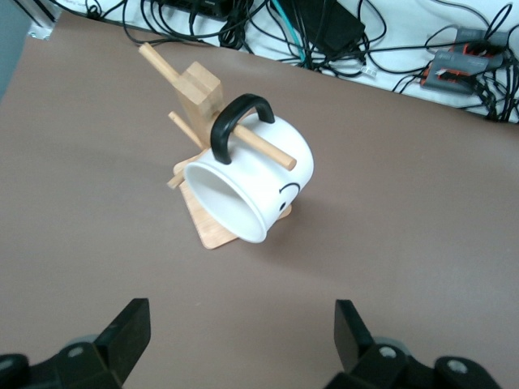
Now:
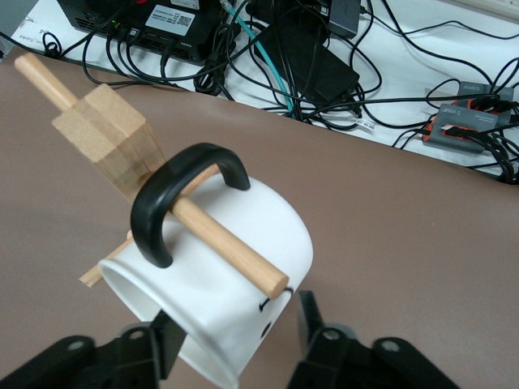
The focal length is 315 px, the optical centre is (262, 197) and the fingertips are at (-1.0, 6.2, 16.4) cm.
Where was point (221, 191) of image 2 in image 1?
[257, 124]
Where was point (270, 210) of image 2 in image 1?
[286, 134]
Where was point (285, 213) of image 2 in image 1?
[295, 137]
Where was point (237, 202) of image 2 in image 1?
[266, 130]
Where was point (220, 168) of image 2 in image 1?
[257, 109]
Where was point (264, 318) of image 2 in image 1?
[281, 198]
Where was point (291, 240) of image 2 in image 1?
[299, 153]
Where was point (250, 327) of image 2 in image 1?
[274, 199]
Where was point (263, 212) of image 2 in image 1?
[282, 136]
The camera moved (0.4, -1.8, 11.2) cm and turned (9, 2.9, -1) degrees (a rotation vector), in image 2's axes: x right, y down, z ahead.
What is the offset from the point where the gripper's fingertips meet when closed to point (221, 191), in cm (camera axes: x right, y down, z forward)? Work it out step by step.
Same point in image 1: (257, 124)
Lens distortion: small
Corrected for the turn = (257, 124) rotated by (-9, -2.9, 1) degrees = (242, 174)
Disparity in x = 242 - 221 = 21 px
Pixels from centre = 242 - 262 = -20 px
Depth = (focal length * move right - pixels from centre * move ahead) / disparity = (315 * 0.4 - (-20) * 11.2) / 21 = (126 - (-224)) / 21 = 350 / 21 = 16.7 cm
Right of the camera = (x - centre x) * depth / focal length = (221 - 262) * 16.7 / 315 = -2.2 cm
Down from the camera = (y - centre y) * depth / focal length = (191 - 197) * 16.7 / 315 = -0.3 cm
From the fingertips = (right, down, depth) - fingertips = (-2.2, -0.3, 16.7) - (-1.0, 6.2, 16.4) = (-1.2, -6.5, 0.3) cm
Would the fingertips close on that exact spot? no
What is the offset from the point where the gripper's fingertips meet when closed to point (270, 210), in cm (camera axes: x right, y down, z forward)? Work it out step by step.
Same point in image 1: (286, 134)
Lens distortion: small
Corrected for the turn = (286, 134) rotated by (-9, -2.9, 1) degrees = (270, 185)
Disparity in y = 185 - 210 = -25 px
Pixels from centre = 185 - 197 = -12 px
Depth = (focal length * move down - pixels from centre * move ahead) / disparity = (315 * (-1.8) - (-12) * 11.2) / (-25) = (-567 - (-134.4)) / (-25) = -432.6 / (-25) = 17.3 cm
Right of the camera = (x - centre x) * depth / focal length = (270 - 262) * 17.3 / 315 = 0.4 cm
Down from the camera = (y - centre y) * depth / focal length = (210 - 197) * 17.3 / 315 = 0.7 cm
From the fingertips = (right, down, depth) - fingertips = (0.4, 0.7, 17.3) - (-1.0, 6.2, 16.4) = (1.4, -5.5, 0.9) cm
Would the fingertips close on that exact spot? no
